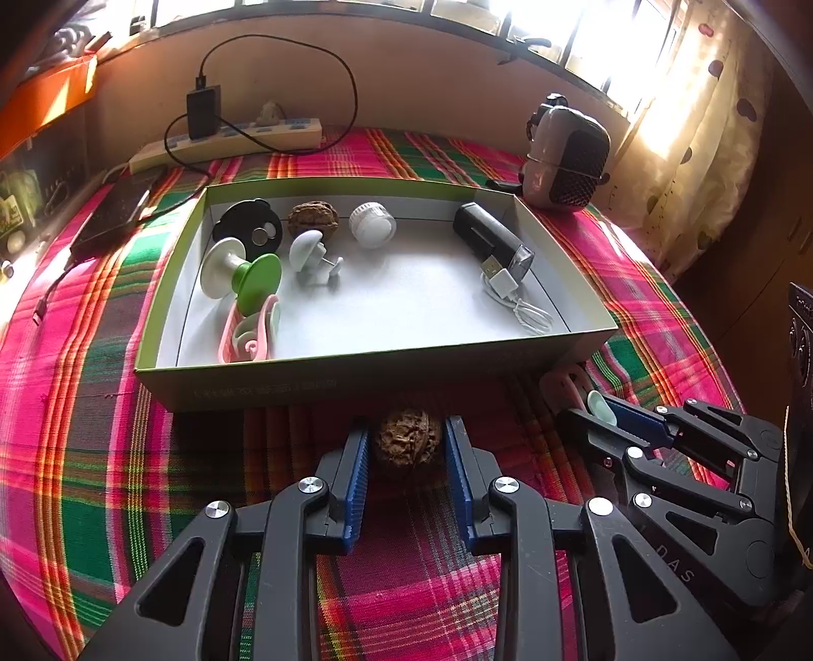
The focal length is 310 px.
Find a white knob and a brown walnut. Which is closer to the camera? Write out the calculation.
White knob: pixel (372, 223), depth ~ 18.4 cm
Brown walnut: pixel (407, 441), depth ~ 10.6 cm
Compare the depths: 10.6 < 18.4
Closer to the camera: brown walnut
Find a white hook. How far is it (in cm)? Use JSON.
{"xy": [312, 253], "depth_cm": 16.5}
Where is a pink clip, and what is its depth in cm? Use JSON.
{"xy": [249, 333], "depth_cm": 12.8}
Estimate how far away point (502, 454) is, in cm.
13.5
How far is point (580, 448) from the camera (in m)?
0.133
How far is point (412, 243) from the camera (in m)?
0.213
